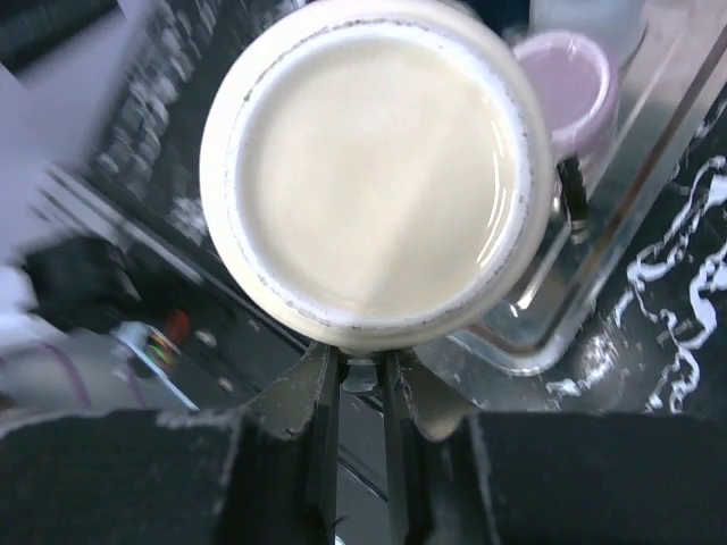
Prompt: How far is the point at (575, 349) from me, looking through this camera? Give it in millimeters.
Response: Approx. 337 millimeters

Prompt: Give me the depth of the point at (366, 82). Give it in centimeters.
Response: Approx. 9.5 centimeters

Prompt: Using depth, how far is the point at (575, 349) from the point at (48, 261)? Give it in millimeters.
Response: Approx. 446 millimeters

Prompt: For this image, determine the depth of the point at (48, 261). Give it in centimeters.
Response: Approx. 38.6 centimeters

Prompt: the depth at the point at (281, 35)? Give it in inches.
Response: Approx. 3.7 inches

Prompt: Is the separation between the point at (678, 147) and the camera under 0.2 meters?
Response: No

